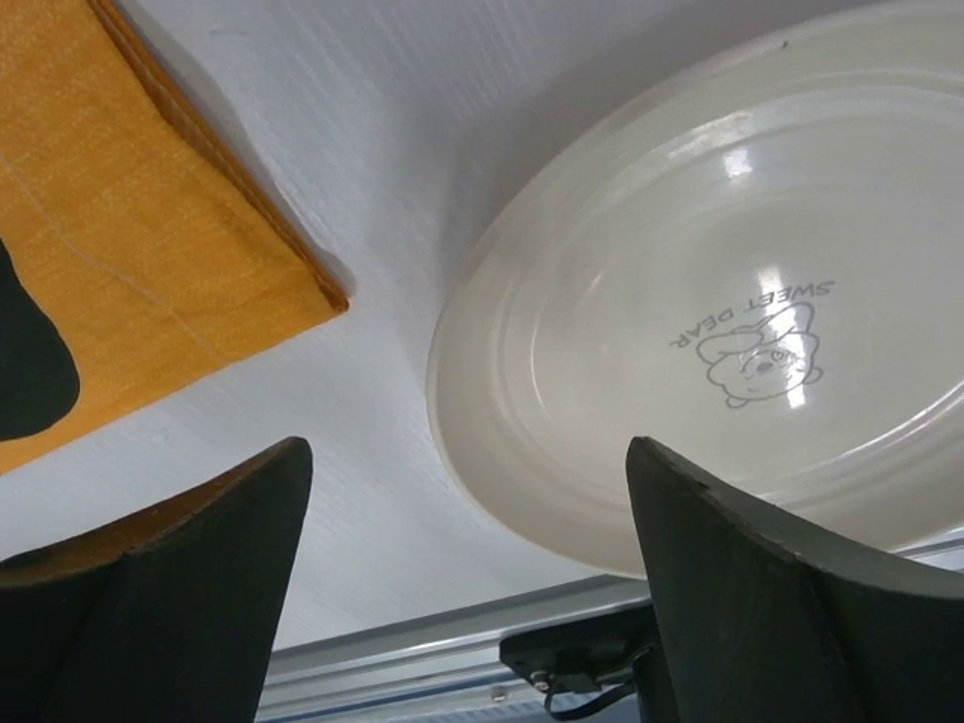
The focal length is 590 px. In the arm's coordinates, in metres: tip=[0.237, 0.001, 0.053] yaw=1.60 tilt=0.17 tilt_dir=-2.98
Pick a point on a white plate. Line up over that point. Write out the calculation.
White plate: at (725, 279)
Where the gripper would land: (470, 373)
Offset right in the image ≈ 0.071 m
Offset up in the image ≈ 0.025 m
Image right, in the arm's axes = (cos(yaw), sin(yaw)) = (cos(1.60), sin(1.60)) = (-0.029, 1.000)
Image up, in the arm's axes = (-sin(yaw), cos(yaw)) = (-1.000, -0.029)
Move = offset right × image right + offset up × image up = 0.071 × (-0.029, 1.000) + 0.025 × (-1.000, -0.029) = (-0.027, 0.070) m
Target = tip + move = (0.237, 0.001) + (-0.027, 0.070) = (0.210, 0.071) m
Distance to move = √((-0.027)² + 0.070²) = 0.075 m
Lined up before the move (within 0.02 m)? 0.075 ≥ 0.02, so no
